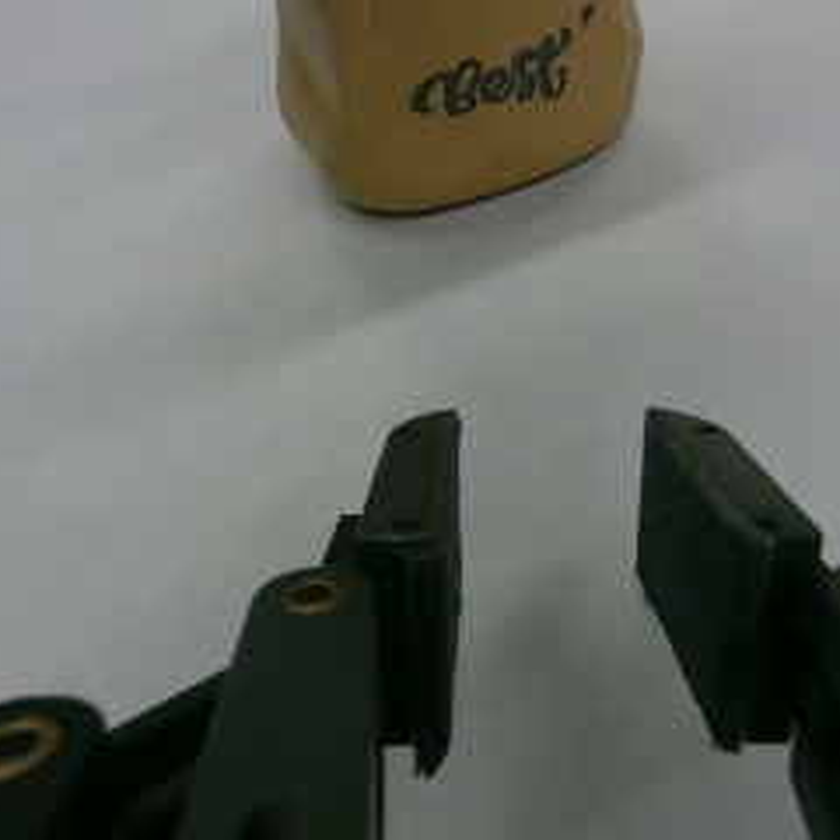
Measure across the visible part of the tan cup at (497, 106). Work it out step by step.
True size ≈ 7.9 cm
Endpoints: (281, 106), (631, 106)
Apparent size = 631 - 281 = 350 px
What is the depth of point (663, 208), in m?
0.17
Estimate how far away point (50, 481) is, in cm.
15.2
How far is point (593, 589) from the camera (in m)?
0.13
